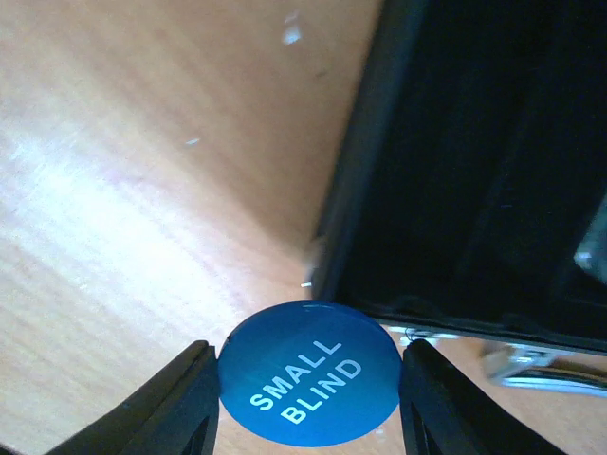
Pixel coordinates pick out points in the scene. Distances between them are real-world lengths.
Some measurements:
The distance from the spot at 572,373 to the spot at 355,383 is 16.9 cm.
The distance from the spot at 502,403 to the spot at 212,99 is 21.0 cm.
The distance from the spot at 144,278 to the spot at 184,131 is 5.9 cm.
